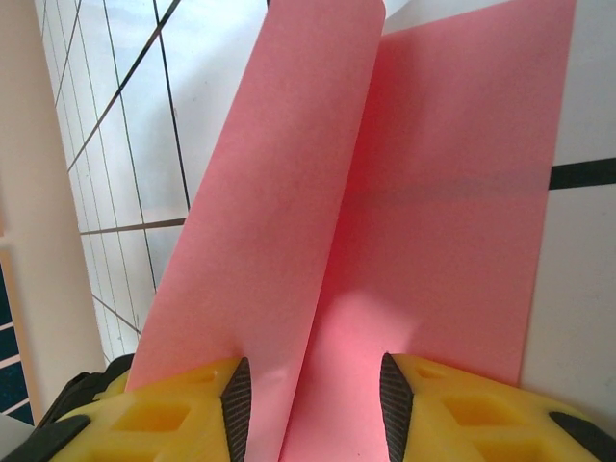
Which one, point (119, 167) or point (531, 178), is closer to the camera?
point (531, 178)

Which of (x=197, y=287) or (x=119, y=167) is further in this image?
(x=119, y=167)

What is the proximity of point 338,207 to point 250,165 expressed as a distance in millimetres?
27

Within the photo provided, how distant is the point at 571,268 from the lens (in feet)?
0.211

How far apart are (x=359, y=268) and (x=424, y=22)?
0.061m

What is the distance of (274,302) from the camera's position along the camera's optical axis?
0.310ft

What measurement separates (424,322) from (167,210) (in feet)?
0.601

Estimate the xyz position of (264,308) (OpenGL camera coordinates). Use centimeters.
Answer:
(-1.1, -1.8, -9.3)

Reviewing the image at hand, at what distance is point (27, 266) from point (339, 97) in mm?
696

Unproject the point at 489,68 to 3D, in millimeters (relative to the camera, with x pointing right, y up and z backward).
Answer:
(33, 31, -69)

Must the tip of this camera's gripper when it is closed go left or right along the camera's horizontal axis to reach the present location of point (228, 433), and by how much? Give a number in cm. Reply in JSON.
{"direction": "left", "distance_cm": 1.8}

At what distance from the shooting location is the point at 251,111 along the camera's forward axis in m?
0.077

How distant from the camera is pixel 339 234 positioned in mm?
110

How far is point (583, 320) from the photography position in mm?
64

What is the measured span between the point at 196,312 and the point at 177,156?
14.2 centimetres

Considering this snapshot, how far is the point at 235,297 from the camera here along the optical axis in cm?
8.7

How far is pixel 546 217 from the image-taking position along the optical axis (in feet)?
0.217

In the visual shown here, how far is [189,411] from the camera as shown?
0.070 m

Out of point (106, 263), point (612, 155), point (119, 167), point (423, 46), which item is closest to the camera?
point (612, 155)

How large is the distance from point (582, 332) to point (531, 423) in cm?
1.8

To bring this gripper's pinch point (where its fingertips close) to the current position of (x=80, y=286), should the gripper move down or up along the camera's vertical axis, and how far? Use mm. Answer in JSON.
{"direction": "down", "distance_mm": 53}

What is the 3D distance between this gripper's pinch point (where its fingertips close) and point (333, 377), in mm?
33

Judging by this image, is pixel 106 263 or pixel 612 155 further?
pixel 106 263

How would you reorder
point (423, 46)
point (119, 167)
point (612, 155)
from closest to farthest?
point (612, 155), point (423, 46), point (119, 167)

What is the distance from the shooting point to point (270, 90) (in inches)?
3.04

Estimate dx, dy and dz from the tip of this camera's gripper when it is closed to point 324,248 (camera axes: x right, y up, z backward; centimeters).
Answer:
(0.2, 3.1, -0.6)

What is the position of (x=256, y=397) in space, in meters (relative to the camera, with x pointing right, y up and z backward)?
(-0.014, -0.043, -0.102)
